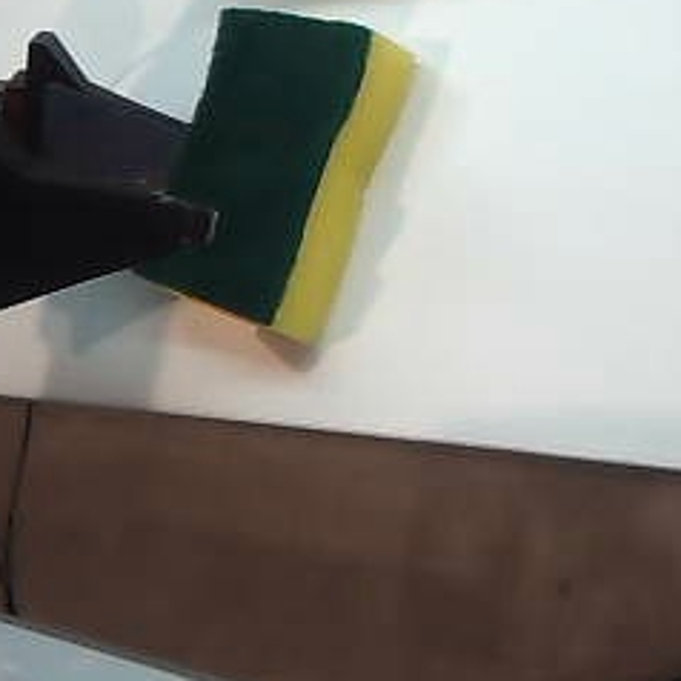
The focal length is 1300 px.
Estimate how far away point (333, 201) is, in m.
0.42
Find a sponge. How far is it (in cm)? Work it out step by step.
Position in the image: (293, 121)
Opposite edges: (225, 308), (327, 20)
Apparent size = √((327 - 225)² + (308 - 20)²) = 306 px
Physical size ≈ 10.1 cm
Distance from the camera = focal length × physical size / apparent size = 1300 × 10.1 / 306 = 42.9 cm
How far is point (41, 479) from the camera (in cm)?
172.9
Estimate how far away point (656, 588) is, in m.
1.18
